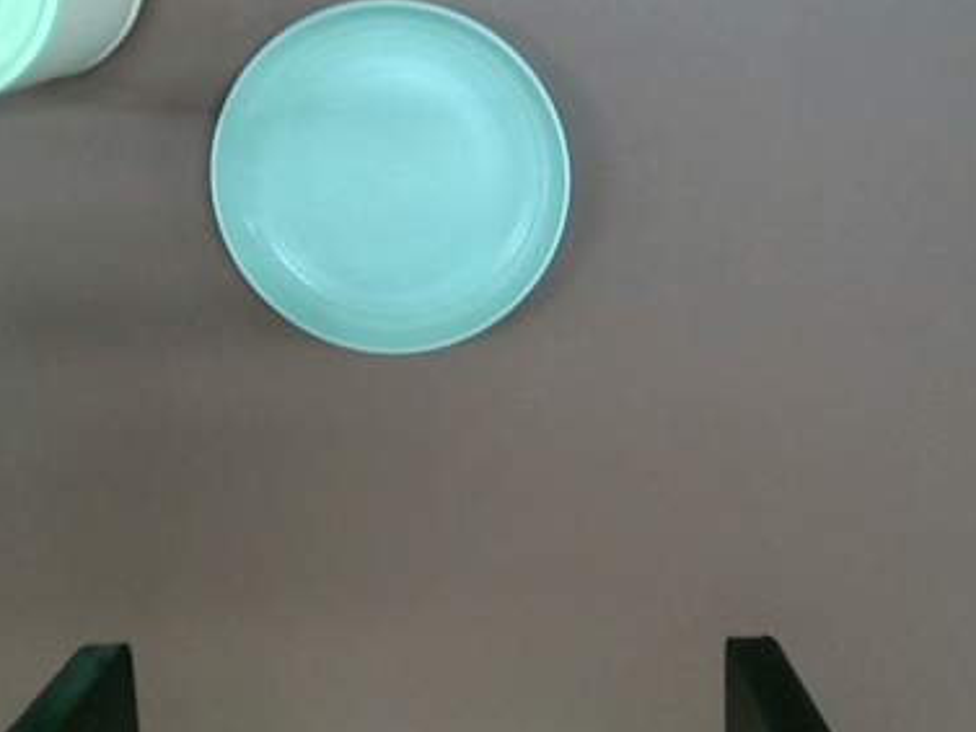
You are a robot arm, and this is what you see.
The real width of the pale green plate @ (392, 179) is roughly 19.7cm.
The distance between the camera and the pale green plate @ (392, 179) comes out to 56.8cm.
